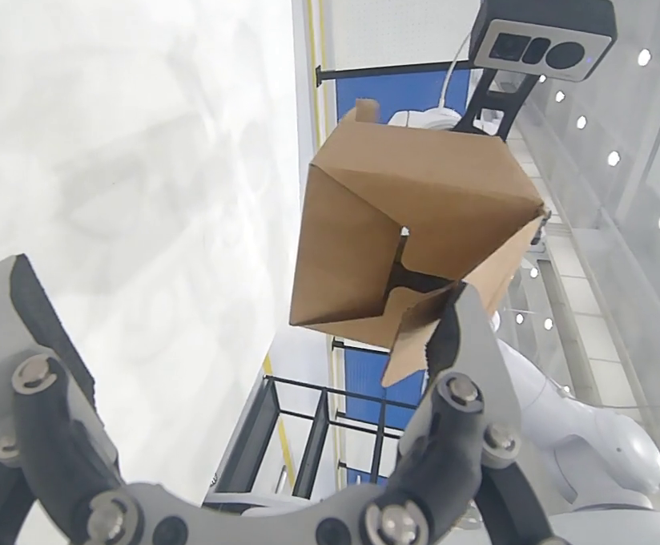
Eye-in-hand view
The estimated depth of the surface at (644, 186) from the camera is 517.4 cm.
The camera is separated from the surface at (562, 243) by 628.0 cm.
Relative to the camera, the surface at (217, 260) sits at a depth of 40.4 cm.
